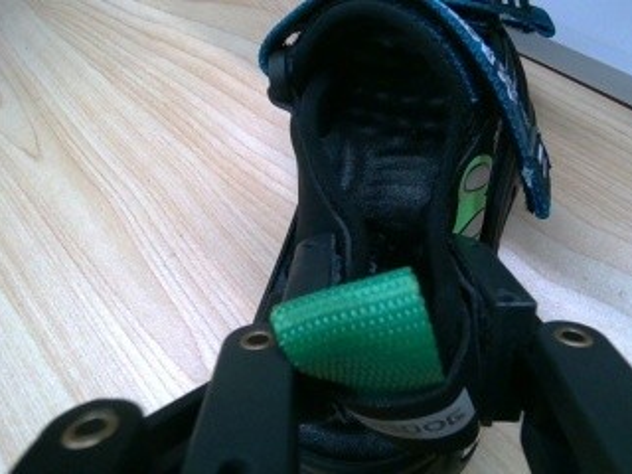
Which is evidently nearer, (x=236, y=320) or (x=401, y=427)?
(x=401, y=427)

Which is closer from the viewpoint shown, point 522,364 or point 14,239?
point 522,364

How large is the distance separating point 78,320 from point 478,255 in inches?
6.04

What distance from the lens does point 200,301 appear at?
0.538 ft

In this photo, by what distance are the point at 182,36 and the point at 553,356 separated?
0.238 meters

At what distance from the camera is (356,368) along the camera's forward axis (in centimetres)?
6.6

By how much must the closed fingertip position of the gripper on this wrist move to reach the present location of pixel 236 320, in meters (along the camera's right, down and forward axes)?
(-0.047, 0.024, 0.047)

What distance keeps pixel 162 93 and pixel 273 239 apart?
0.104 meters

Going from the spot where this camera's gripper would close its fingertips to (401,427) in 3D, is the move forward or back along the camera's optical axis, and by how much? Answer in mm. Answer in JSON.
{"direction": "back", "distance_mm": 42}

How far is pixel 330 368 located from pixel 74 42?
26.1 cm

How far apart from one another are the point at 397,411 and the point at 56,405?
5.58 inches

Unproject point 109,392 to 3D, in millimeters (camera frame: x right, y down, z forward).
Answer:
(-72, 54, 156)

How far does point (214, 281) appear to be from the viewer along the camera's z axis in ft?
0.547

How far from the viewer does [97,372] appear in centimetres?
16.0

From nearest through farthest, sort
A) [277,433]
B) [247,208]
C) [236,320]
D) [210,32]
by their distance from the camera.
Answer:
1. [277,433]
2. [236,320]
3. [247,208]
4. [210,32]

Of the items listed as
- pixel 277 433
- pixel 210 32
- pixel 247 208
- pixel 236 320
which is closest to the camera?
pixel 277 433

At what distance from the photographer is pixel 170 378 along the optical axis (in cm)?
15.4

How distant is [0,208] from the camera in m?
0.204

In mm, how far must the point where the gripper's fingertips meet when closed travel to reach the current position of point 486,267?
35

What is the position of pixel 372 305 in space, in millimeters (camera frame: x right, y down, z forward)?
(8, 10, 63)

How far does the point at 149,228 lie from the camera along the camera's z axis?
7.21 inches

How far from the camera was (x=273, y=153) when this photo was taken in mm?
188

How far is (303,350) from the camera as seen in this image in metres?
0.065

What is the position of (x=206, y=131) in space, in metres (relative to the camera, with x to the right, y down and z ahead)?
(-0.050, -0.048, 0.201)

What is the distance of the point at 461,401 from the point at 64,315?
0.160 metres

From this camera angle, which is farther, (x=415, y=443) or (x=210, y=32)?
(x=210, y=32)

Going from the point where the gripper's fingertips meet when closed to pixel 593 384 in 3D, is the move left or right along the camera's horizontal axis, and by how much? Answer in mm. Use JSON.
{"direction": "right", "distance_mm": 19}
